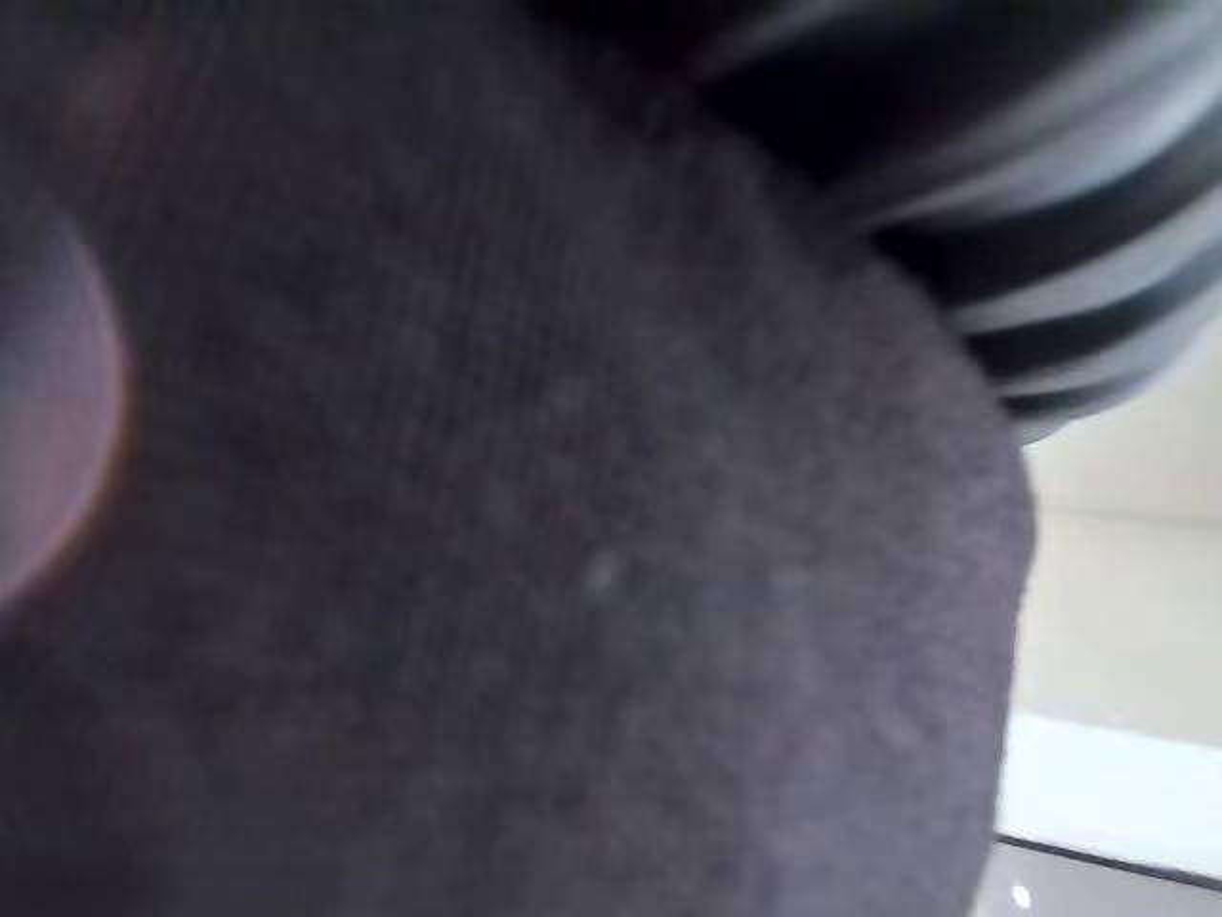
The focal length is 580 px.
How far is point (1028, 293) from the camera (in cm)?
6.3
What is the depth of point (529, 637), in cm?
4.7
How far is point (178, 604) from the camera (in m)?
0.042
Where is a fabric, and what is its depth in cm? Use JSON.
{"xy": [554, 554], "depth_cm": 4.8}
